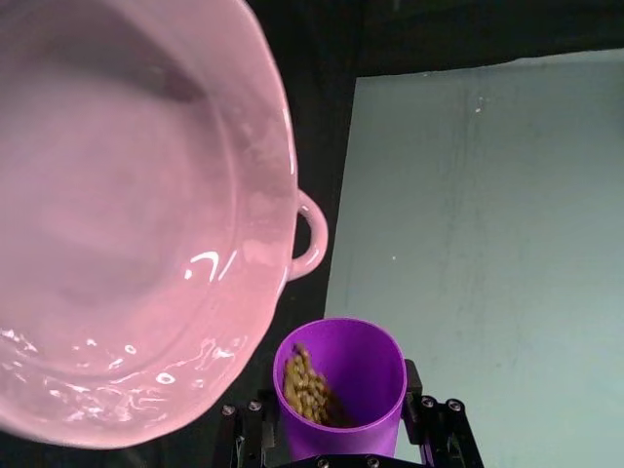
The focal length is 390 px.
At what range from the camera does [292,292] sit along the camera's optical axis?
396mm

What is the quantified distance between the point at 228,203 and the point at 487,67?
78.4 cm

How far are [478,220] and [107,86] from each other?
717 millimetres

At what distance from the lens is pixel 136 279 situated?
0.18m

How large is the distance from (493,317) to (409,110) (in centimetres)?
45.7

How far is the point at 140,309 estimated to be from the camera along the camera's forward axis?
0.18 metres

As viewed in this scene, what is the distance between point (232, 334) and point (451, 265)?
0.63 metres

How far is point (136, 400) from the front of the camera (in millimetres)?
143

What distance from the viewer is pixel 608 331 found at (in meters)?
0.64

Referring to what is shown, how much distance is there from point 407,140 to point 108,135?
2.425 ft

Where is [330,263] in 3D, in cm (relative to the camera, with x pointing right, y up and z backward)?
(2.4, -3.7, -49.2)

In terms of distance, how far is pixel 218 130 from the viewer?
0.20 meters

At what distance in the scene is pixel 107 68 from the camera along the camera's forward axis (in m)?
0.15

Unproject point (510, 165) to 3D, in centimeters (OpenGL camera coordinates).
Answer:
(38.8, 13.5, -74.3)

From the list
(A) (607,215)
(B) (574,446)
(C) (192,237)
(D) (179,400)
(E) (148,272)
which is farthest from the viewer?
(A) (607,215)

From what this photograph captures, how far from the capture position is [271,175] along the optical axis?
22.0 cm

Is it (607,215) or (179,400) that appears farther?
(607,215)

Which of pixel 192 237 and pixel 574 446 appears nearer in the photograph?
pixel 192 237

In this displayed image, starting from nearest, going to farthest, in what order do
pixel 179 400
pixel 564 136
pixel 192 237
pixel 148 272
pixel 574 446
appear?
1. pixel 179 400
2. pixel 148 272
3. pixel 192 237
4. pixel 574 446
5. pixel 564 136

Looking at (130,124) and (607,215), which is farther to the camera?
(607,215)

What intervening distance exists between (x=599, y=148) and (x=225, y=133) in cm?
76.9

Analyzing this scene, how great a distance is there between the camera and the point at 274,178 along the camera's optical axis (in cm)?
22.1

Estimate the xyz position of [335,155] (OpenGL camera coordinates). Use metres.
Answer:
(0.030, 0.098, -0.478)
